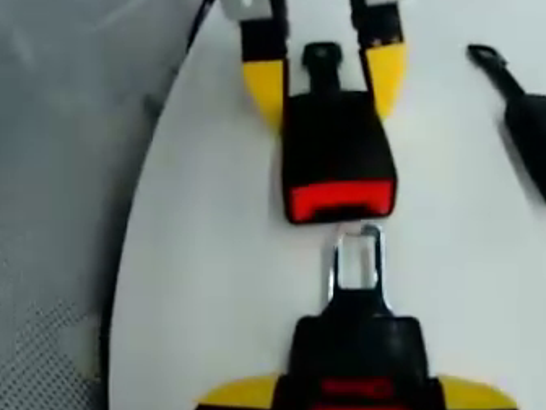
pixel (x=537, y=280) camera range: 0.124 m
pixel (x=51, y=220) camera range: 0.162 m
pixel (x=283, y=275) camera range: 0.151 m
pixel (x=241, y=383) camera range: 0.095 m
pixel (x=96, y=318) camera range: 0.169 m
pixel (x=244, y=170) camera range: 0.187 m
